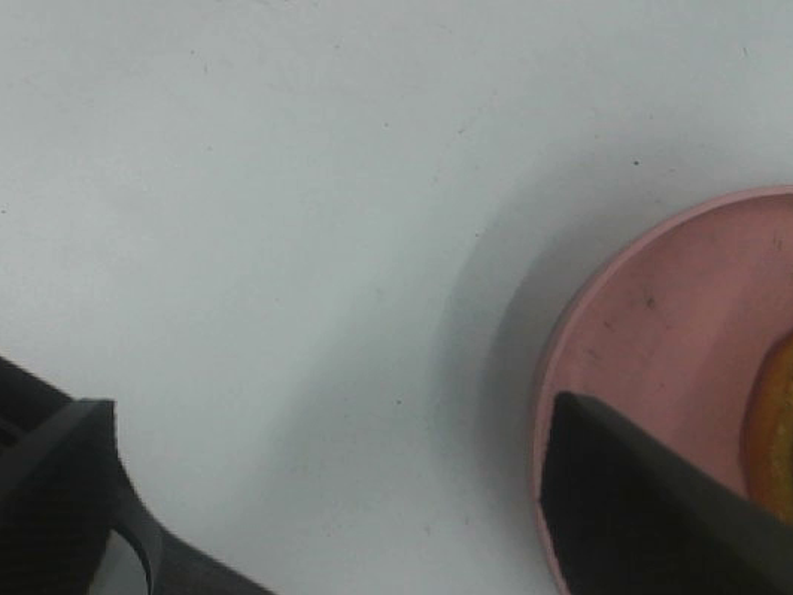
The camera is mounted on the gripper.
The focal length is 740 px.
Input: what sideways move puts the gripper in line with the pink plate at (644, 333)?
(1) 12.6 centimeters left
(2) 12.6 centimeters right
Output: (2)
Input: how far is the burger at (781, 422) off the gripper centerline, left or right?
(1) 16.5 centimeters left
(2) 16.5 centimeters right
Output: (2)
Input: fingertips to the burger at (781, 422), forward component along the gripper's pointing direction only?
(1) 12.7 centimeters
(2) 6.5 centimeters
Output: (1)
